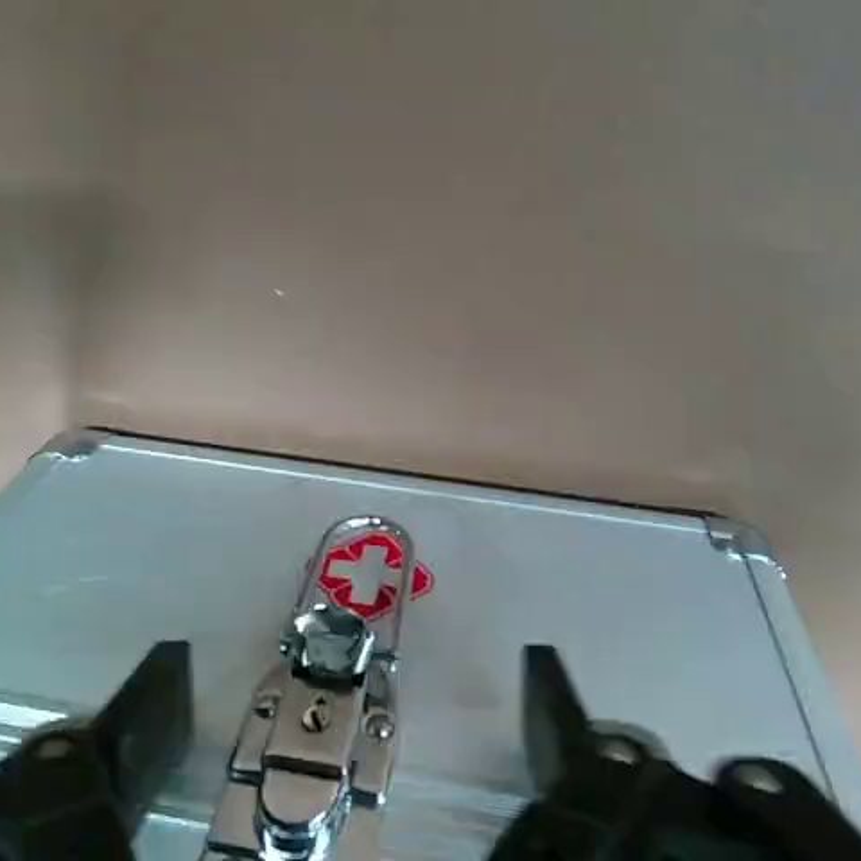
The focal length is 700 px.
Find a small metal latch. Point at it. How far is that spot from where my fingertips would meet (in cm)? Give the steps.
Where the fingertips would meet: pixel (360, 666), depth ≈ 15.6 cm
Small metal latch: pixel (313, 757), depth ≈ 13.8 cm
Forward = object depth − fingertip depth = 13.8 − 15.6 = -1.8 cm
Right of the fingertips ≈ -0.9 cm
Down from the fingertips ≈ 1.3 cm
Straight-line distance = √(forward² + right² + down²) = √((-1.8)² + (-0.9)² + 1.3²) = 2.4 cm
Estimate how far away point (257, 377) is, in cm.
22.9
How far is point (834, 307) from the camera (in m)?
0.188
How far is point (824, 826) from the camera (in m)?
0.085
